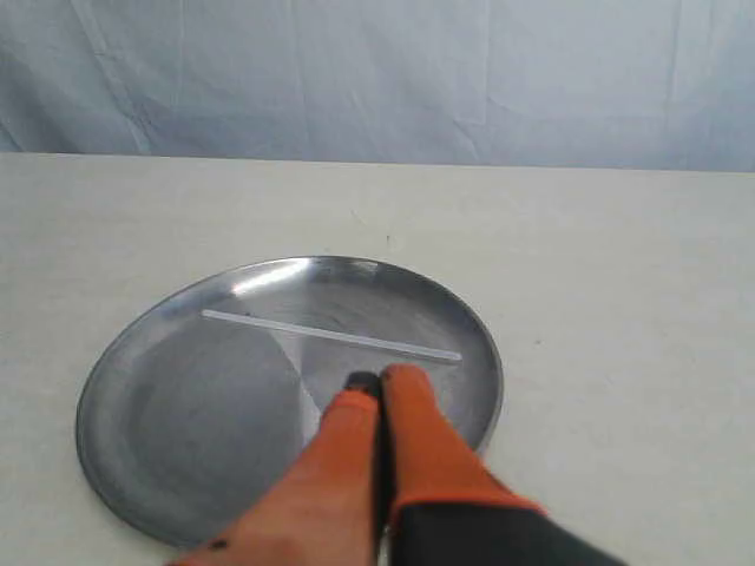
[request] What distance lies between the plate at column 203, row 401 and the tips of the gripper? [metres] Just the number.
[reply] 0.277
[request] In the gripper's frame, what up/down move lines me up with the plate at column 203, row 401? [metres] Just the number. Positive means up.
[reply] -0.137
